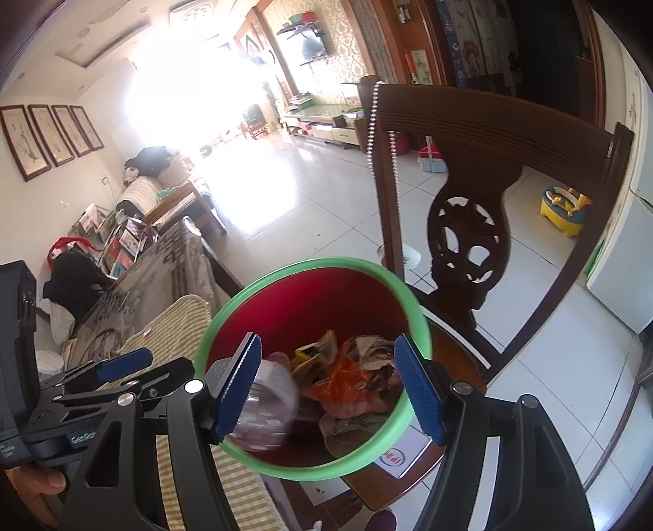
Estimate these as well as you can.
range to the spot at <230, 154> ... 4.06 metres.
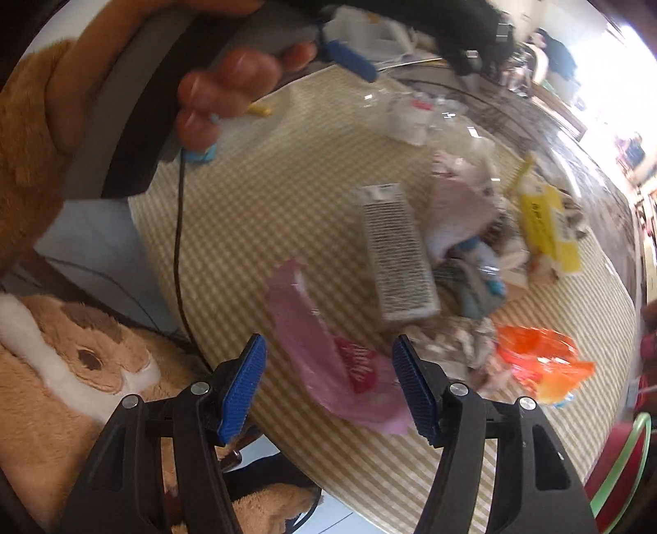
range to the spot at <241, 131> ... 0.32 metres.
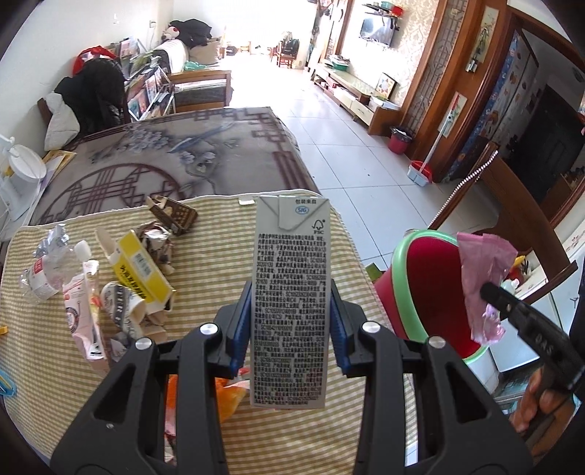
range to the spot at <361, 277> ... 0.32 metres.
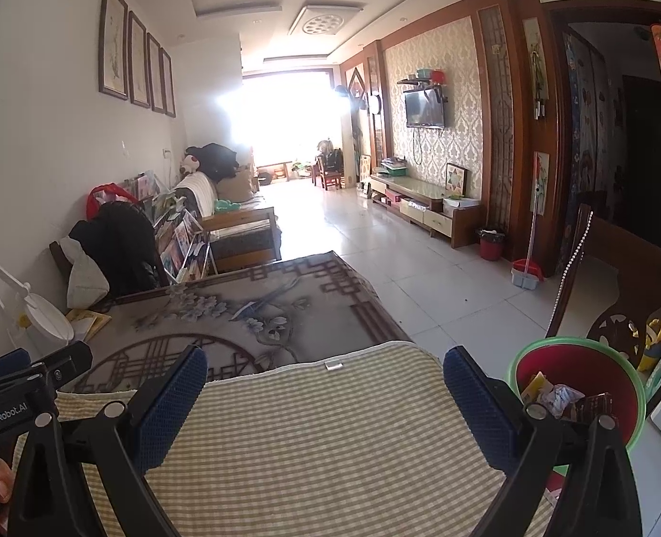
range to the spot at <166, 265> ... 1.20 metres.
